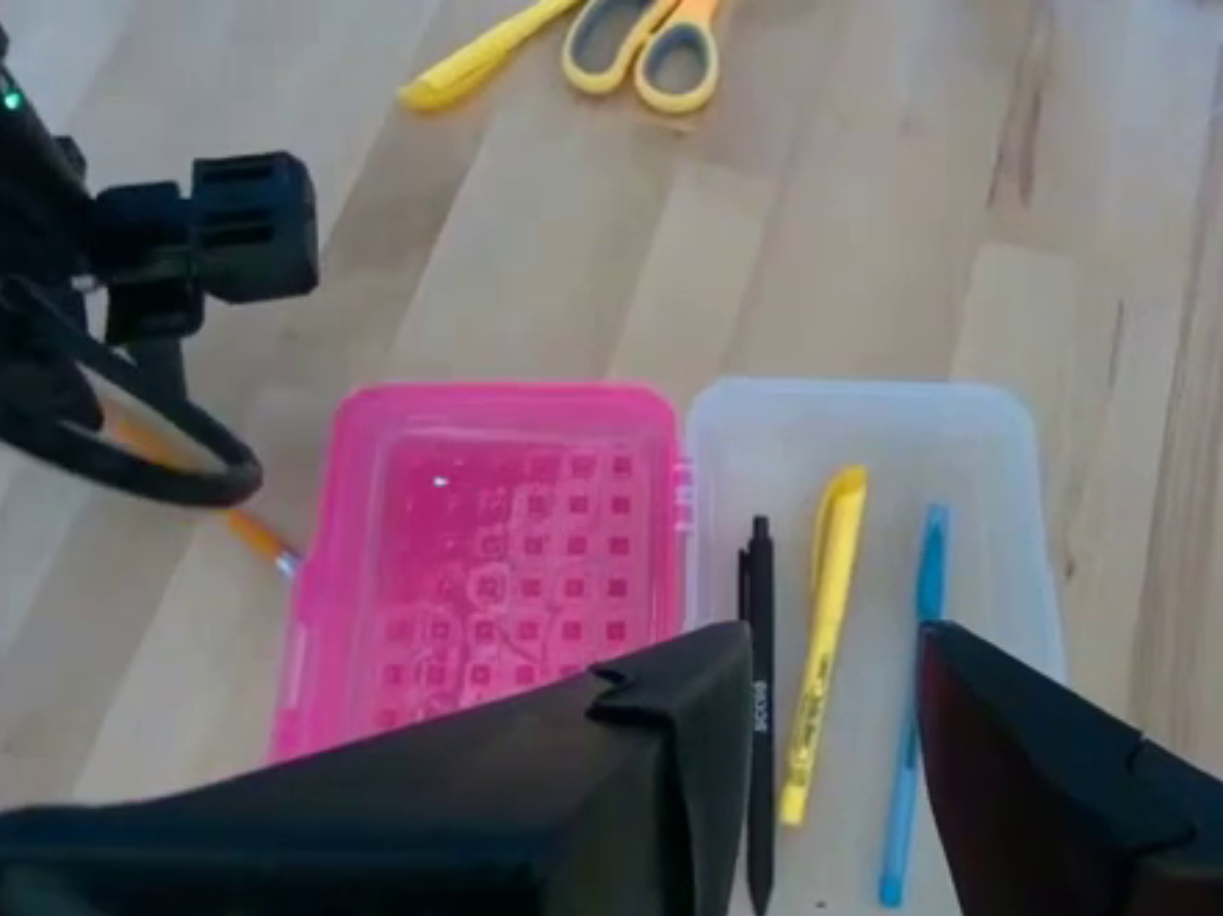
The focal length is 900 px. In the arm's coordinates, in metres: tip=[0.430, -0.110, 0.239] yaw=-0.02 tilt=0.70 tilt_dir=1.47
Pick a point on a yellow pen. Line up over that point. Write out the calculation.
Yellow pen: at (820, 626)
Going straight down, the gripper lands at: (713, 777)
Offset right in the image ~ 0.038 m
Offset up in the image ~ 0.053 m
Image right, in the arm's axes = (cos(yaw), sin(yaw)) = (cos(-0.02), sin(-0.02)) = (1.000, -0.020)
Image up, in the arm's axes = (-sin(yaw), cos(yaw)) = (0.020, 1.000)
Move = offset right * image right + offset up * image up = 0.038 * (1.000, -0.020) + 0.053 * (0.020, 1.000) = (0.039, 0.052) m
Target = tip + move = (0.430, -0.110) + (0.039, 0.052) = (0.469, -0.058) m
Length of the move = sqrt(0.039**2 + 0.052**2) = 0.065 m
Lined up before moving (within 0.02 m)? 0.065 >= 0.02, so no
